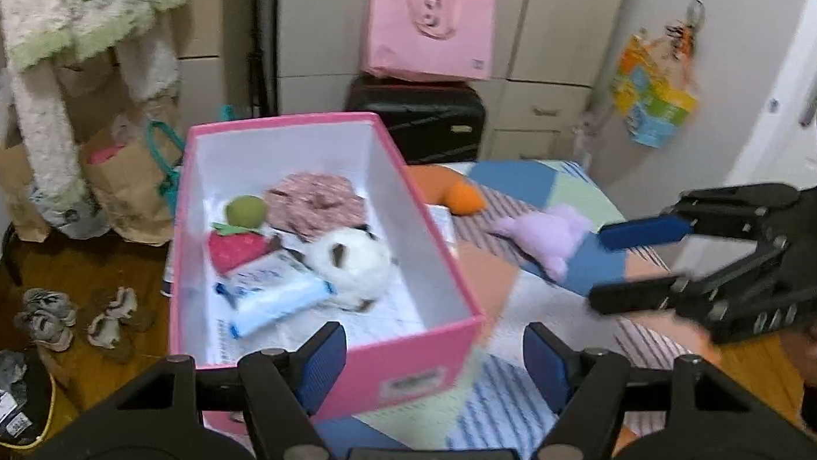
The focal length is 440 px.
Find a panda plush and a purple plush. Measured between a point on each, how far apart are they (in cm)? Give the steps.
Panda plush: pixel (353, 260), depth ≈ 35.5 cm
Purple plush: pixel (552, 234), depth ≈ 47.3 cm
Difference across the image ≈ 20.2 cm
Depth difference = 47.3 - 35.5 = 11.8 cm
Distance = √(difference across the image² + depth difference²) = √(20.2² + 11.8²) = 23.4 cm
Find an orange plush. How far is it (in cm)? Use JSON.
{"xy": [443, 186], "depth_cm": 56.6}
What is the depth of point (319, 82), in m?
1.120
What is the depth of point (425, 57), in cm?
100.5
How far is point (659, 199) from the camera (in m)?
1.107
